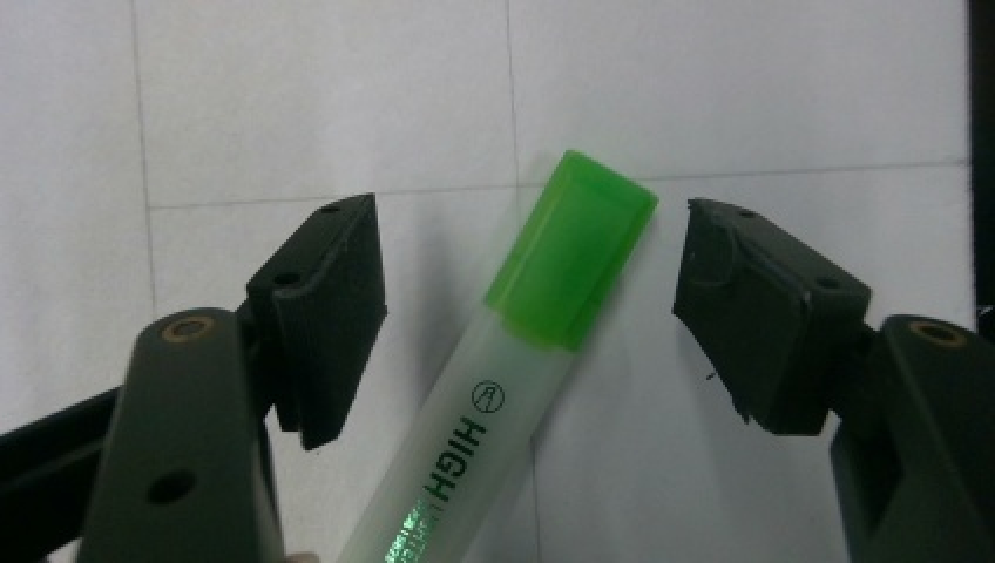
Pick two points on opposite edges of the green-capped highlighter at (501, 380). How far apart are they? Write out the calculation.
Actual size ~ 2.4 cm
Edges: (454, 354), (546, 405)
Size in the image = sqrt((546 - 454)**2 + (405 - 354)**2) = 105 px
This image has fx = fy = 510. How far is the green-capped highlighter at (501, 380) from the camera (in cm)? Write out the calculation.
Distance from the camera = focal length * actual size / size in the image = 510 * 2.4 / 105 = 11.7 cm
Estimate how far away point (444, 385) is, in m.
0.116
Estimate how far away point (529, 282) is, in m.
0.112
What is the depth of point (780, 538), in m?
0.124
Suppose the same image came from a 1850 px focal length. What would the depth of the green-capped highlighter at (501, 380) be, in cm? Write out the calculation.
Distance from the camera = focal length * actual size / size in the image = 1850 * 2.4 / 105 = 42.3 cm
